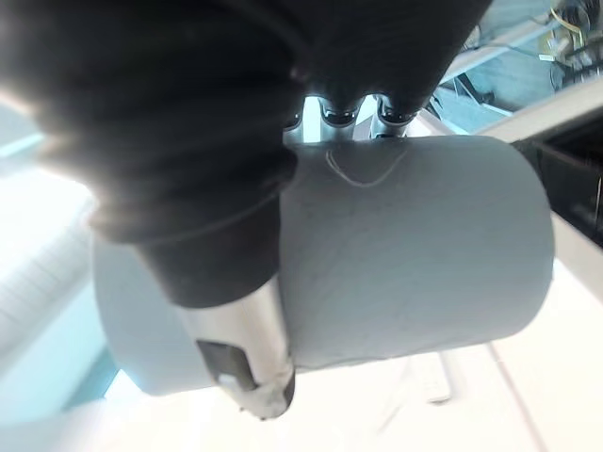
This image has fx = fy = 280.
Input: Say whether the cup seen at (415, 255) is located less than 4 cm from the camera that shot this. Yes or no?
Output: No
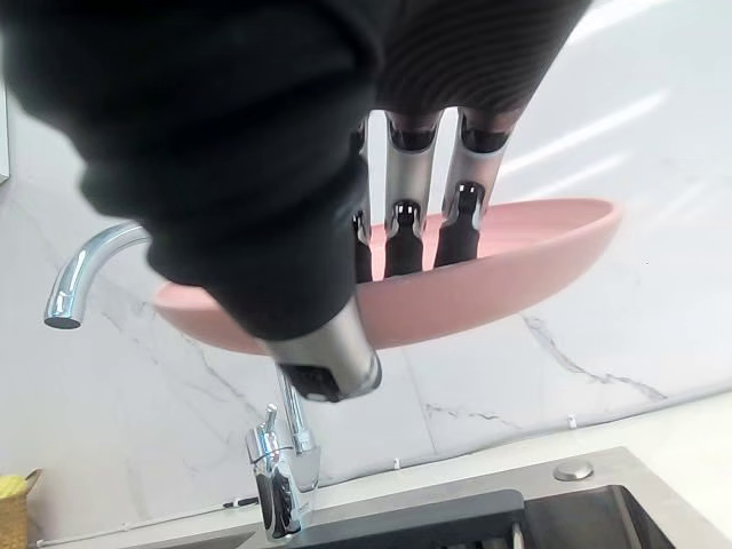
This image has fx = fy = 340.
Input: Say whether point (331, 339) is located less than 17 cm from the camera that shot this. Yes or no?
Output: Yes
